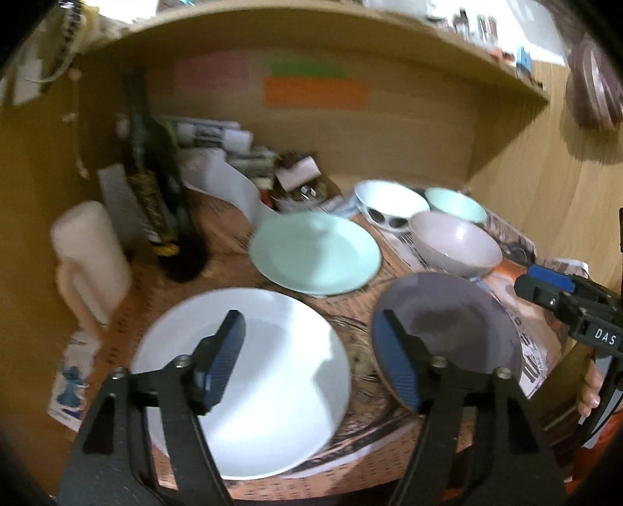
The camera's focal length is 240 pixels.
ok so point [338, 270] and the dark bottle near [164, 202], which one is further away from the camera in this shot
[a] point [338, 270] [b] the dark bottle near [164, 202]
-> a
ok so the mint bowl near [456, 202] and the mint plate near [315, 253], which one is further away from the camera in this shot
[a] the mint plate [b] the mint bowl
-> b
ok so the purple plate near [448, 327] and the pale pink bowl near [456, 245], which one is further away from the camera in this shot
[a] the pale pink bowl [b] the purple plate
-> a
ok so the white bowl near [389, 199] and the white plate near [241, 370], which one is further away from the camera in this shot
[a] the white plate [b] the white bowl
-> b
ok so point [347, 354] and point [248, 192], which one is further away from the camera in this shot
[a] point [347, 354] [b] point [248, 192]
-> b
